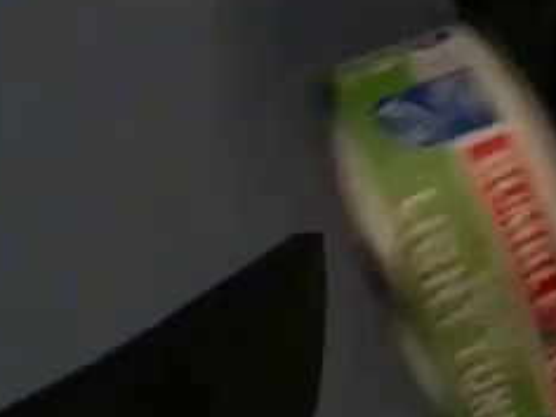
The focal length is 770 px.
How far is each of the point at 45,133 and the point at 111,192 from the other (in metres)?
0.03

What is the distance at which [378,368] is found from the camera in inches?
7.45

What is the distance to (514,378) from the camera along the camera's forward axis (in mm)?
112

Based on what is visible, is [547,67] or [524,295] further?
[547,67]

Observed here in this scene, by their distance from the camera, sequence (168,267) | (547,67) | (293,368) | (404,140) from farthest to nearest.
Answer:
(168,267)
(547,67)
(404,140)
(293,368)

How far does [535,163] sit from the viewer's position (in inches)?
4.25

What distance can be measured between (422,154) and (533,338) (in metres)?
0.03

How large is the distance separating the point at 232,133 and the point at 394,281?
0.350 ft

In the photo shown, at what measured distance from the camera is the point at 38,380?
0.661ft

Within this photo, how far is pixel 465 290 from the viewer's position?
10.8 cm

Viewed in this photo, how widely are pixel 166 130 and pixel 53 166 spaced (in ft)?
0.10

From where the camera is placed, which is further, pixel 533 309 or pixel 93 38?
pixel 93 38

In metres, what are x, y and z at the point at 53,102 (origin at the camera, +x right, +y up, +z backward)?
(-0.059, 0.029, -0.218)

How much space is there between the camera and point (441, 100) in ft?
0.37

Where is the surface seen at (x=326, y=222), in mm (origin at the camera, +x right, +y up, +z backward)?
(13, -4, -199)

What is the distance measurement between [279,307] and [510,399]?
0.163 ft

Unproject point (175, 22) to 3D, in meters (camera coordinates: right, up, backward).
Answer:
(-0.028, 0.052, -0.218)

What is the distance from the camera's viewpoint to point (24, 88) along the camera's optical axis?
0.22 m

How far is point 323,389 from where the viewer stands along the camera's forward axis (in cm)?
19.0

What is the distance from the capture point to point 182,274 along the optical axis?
0.662 ft

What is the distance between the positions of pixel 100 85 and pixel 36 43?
0.074ft

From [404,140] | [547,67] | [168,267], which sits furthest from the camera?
[168,267]

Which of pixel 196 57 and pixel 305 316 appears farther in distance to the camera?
pixel 196 57
